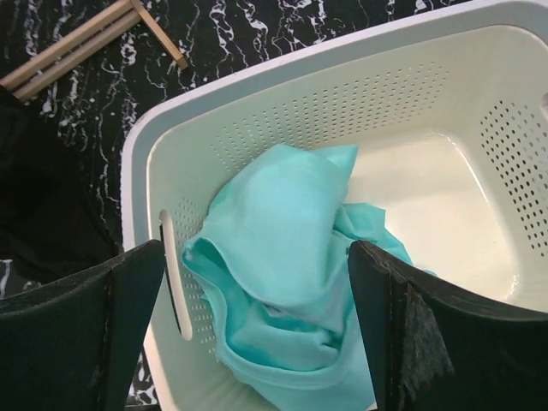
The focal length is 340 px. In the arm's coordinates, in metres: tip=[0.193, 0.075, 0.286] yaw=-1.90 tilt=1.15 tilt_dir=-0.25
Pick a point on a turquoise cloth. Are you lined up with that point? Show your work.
Turquoise cloth: at (267, 256)
Spot straight below the gripper: (299, 278)
Error right in the image ≈ -0.015 m
Error up in the image ≈ 0.010 m
Image right, in the arm's axes = (cos(yaw), sin(yaw)) = (cos(-1.90), sin(-1.90)) = (-0.323, -0.946)
Image up, in the arm's axes = (-sin(yaw), cos(yaw)) = (0.946, -0.323)
Move = error right · image right + error up · image up = -0.015 · (-0.323, -0.946) + 0.010 · (0.946, -0.323) = (0.014, 0.011) m
Goal = tip + move = (0.193, 0.075) + (0.014, 0.011) = (0.207, 0.086) m
Length of the move = √(0.014² + 0.011²) = 0.018 m
Lined up (within 0.02 m)? 0.018 < 0.02, so yes
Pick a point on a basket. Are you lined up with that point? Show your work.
Basket: at (438, 93)
Spot straight below the gripper: (299, 278)
Error right in the image ≈ 0.158 m
Error up in the image ≈ 0.184 m
Image right, in the arm's axes = (cos(yaw), sin(yaw)) = (cos(-1.90), sin(-1.90)) = (-0.323, -0.946)
Image up, in the arm's axes = (-sin(yaw), cos(yaw)) = (0.946, -0.323)
Move = error right · image right + error up · image up = 0.158 · (-0.323, -0.946) + 0.184 · (0.946, -0.323) = (0.123, -0.209) m
Goal = tip + move = (0.193, 0.075) + (0.123, -0.209) = (0.316, -0.134) m
Length of the move = √(0.123² + (-0.209)²) = 0.243 m
Lined up (within 0.02 m)? 0.243 ≥ 0.02, so no
